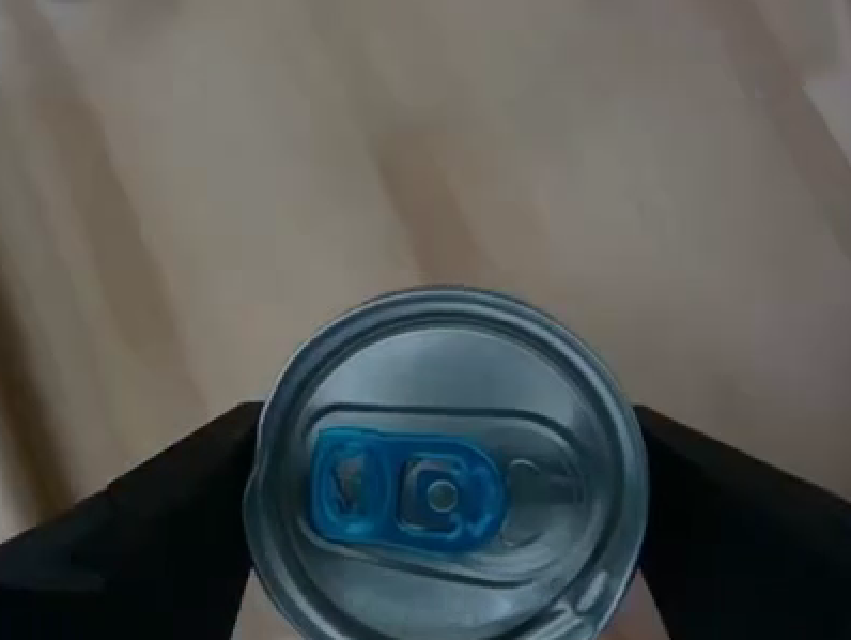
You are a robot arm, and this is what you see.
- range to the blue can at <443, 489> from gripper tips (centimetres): 2.4
